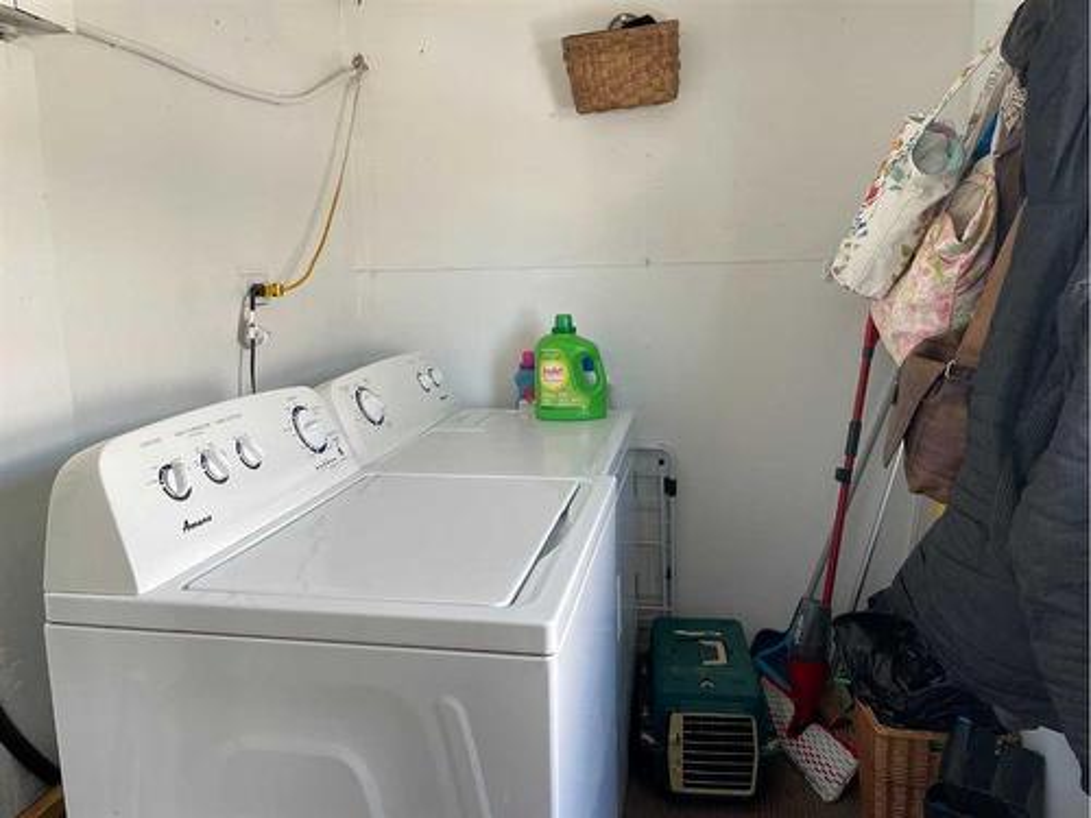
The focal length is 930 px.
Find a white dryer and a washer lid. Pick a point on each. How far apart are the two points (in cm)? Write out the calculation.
White dryer: pixel (492, 448), depth ≈ 208.8 cm
Washer lid: pixel (406, 542), depth ≈ 149.6 cm
Difference across the image ≈ 16.2 cm
Depth difference = 208.8 − 149.6 = 59.2 cm
Total distance = √(difference across the image² + depth difference²) = √(16.2² + 59.2²) = 61.4 cm
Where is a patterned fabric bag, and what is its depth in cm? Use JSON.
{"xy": [954, 245], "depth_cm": 161.3}
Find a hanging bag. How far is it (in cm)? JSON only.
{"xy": [943, 393], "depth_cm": 160.0}
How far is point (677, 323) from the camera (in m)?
2.549
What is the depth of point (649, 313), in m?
2.557
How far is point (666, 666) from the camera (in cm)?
230.4
